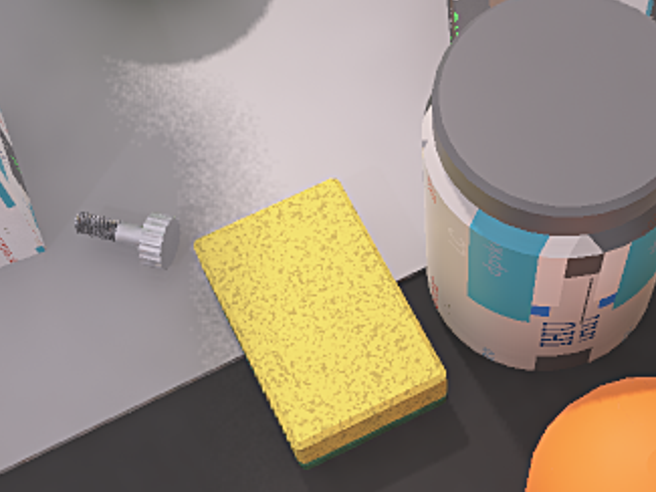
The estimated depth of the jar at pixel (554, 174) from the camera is 34.0 cm.
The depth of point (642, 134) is 34.3 cm.
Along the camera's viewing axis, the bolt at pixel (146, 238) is 44.9 cm out.
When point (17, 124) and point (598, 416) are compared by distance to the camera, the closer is point (598, 416).
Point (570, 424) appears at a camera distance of 36.8 cm.
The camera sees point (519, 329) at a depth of 39.9 cm.
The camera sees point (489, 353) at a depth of 42.6 cm.
